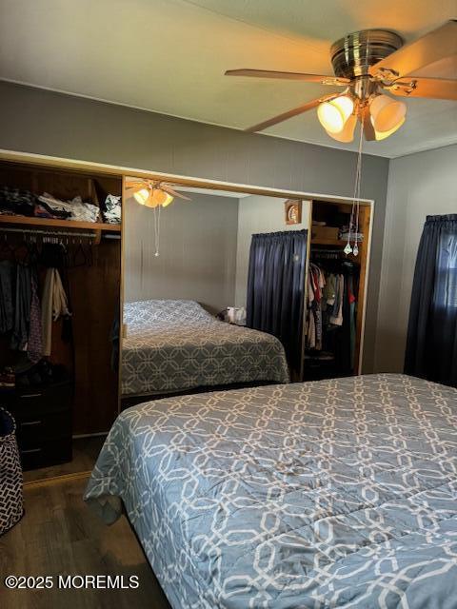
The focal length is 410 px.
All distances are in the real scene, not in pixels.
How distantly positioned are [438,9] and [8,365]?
3.18 m

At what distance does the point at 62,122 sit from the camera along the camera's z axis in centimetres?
266

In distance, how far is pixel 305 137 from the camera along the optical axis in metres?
3.37

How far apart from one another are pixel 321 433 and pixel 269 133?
2.47 m

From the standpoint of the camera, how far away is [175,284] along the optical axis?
11.3 feet

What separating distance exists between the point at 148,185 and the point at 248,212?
0.95 metres

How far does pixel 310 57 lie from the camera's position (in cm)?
204

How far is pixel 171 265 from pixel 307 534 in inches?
101

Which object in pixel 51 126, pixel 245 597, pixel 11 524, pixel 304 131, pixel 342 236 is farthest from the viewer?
pixel 342 236

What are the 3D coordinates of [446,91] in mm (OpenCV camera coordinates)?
(957, -936, 1796)

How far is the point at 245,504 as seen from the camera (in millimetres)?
1238

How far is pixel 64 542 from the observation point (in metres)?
2.11

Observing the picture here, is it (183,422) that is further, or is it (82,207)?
(82,207)

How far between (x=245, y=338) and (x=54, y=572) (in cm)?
219

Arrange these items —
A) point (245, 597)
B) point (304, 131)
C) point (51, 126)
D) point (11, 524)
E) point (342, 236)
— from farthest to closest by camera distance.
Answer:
point (342, 236), point (304, 131), point (51, 126), point (11, 524), point (245, 597)

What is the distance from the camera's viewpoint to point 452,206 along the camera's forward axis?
3391 millimetres

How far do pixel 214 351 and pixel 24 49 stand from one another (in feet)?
7.78

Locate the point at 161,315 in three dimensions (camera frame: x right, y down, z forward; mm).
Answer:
(-561, 92, 3412)

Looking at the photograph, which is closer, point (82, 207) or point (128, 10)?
point (128, 10)

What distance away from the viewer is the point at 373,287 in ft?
13.3

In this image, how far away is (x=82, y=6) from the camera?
1.71 metres

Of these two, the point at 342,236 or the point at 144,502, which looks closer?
the point at 144,502

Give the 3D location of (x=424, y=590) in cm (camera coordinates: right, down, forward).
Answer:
(44, 64, 91)
